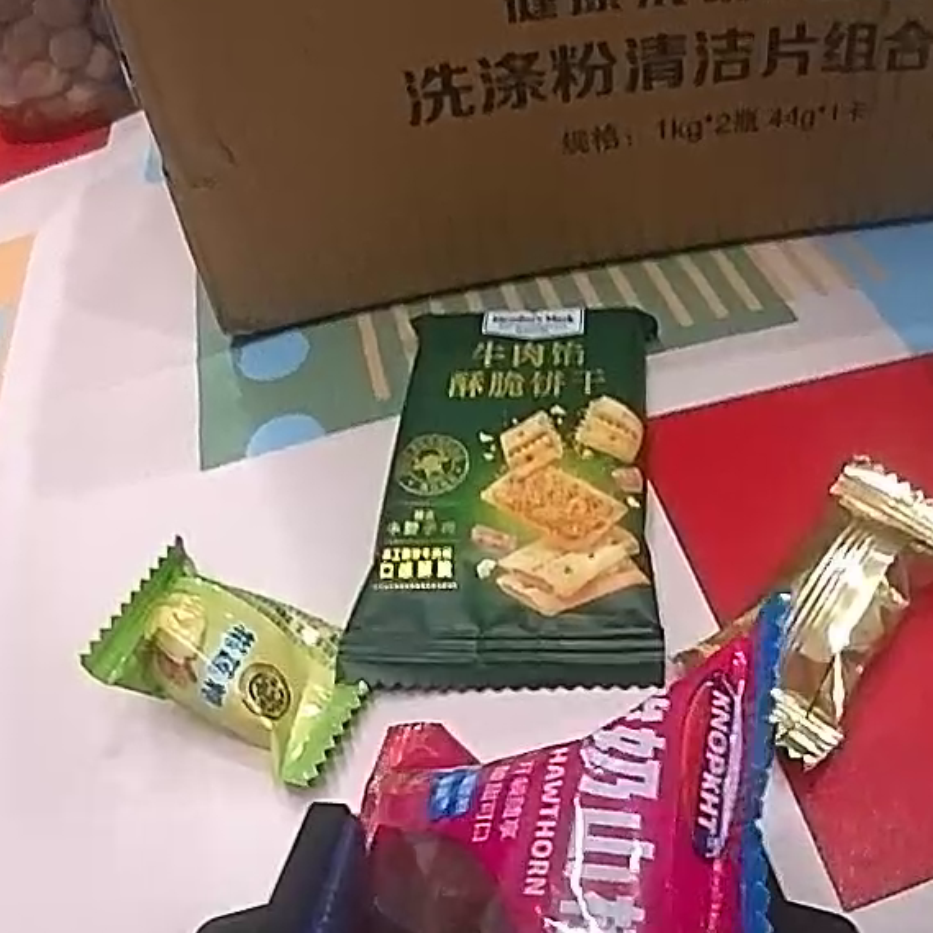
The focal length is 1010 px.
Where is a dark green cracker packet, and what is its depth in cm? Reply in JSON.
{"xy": [512, 571], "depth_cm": 16.6}
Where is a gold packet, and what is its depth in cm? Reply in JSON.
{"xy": [884, 541], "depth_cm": 15.9}
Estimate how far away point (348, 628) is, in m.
0.17
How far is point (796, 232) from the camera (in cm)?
23.2
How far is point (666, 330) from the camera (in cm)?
21.5
